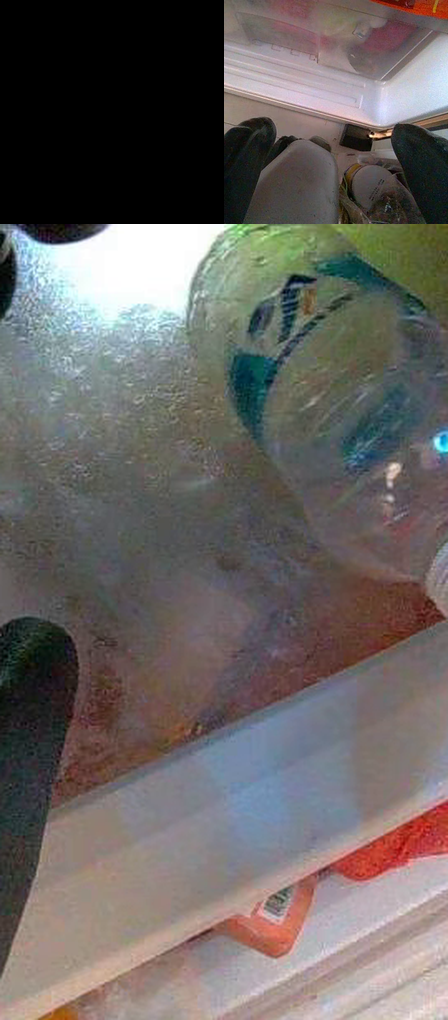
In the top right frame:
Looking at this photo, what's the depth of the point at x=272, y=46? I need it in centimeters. 43.2 cm.
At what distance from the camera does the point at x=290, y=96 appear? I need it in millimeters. 446 mm.
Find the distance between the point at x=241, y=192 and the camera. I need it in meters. 0.068 m.
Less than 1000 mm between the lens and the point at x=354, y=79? Yep.
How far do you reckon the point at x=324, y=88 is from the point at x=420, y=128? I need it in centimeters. 37.0 cm.
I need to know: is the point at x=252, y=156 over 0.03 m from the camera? Yep.
